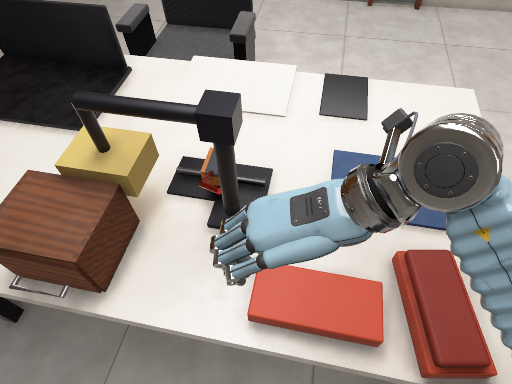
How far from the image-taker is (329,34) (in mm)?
2890

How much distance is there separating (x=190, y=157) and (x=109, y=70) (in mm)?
582

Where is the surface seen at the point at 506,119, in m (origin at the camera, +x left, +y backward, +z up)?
(-1.623, -2.211, 0.470)

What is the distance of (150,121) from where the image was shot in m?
1.156

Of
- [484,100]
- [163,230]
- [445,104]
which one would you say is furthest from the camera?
[484,100]

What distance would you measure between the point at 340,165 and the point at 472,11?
309.7cm

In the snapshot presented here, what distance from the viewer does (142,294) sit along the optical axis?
0.794 metres

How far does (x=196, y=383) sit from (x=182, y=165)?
89.0 cm

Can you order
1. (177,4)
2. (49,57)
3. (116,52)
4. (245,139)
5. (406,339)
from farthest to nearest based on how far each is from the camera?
(177,4)
(49,57)
(116,52)
(245,139)
(406,339)

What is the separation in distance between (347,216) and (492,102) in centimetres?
259.6

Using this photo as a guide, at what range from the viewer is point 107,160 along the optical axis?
786 mm

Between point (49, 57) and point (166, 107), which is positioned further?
point (49, 57)

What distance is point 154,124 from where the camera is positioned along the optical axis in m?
1.147

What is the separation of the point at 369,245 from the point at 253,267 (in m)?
0.588

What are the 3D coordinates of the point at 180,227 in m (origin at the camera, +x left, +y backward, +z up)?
(0.199, -0.901, -0.094)

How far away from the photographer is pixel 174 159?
1049 millimetres

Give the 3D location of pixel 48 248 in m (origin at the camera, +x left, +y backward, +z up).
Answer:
(0.420, -0.691, -0.114)

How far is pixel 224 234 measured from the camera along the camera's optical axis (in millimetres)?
392

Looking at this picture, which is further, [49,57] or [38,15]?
[49,57]

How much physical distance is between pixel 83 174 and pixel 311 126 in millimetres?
694

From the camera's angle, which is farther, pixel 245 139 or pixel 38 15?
pixel 38 15

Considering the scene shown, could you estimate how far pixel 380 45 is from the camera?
9.090 feet

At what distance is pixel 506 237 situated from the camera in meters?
0.239
